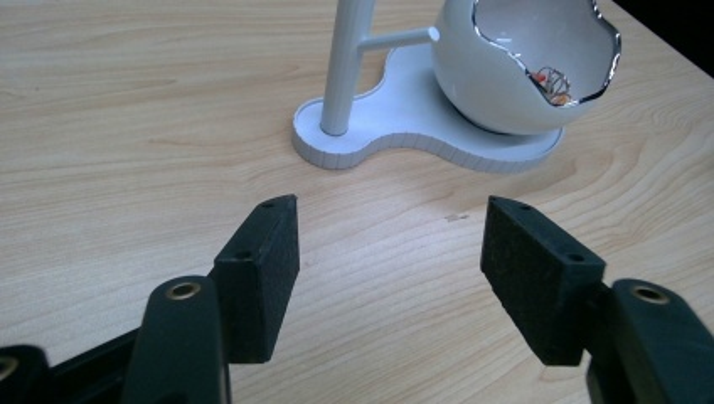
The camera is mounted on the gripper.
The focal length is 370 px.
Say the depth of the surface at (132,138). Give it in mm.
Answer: Approx. 238 mm
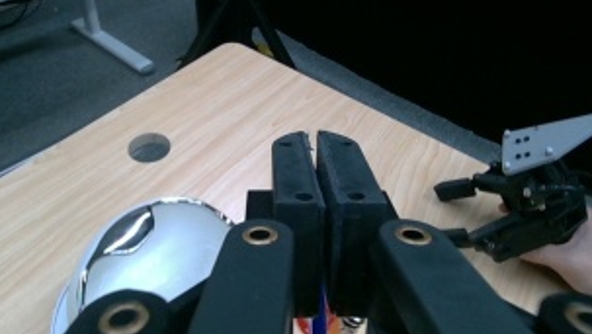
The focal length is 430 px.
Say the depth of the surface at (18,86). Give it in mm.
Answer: Approx. 1454 mm
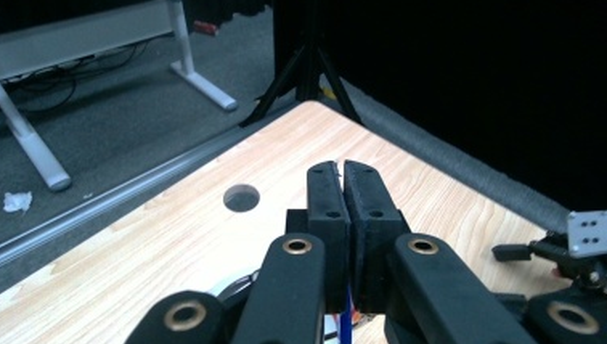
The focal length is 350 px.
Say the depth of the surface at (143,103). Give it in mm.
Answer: Approx. 1617 mm
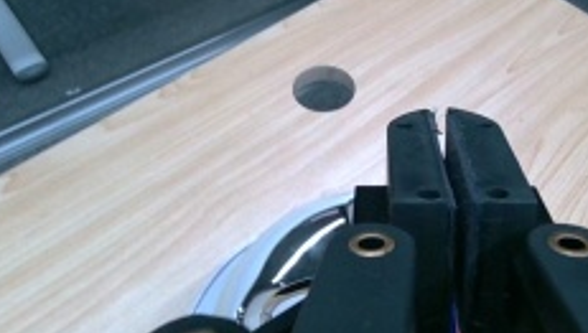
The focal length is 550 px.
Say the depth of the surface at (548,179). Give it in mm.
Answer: Approx. 382 mm
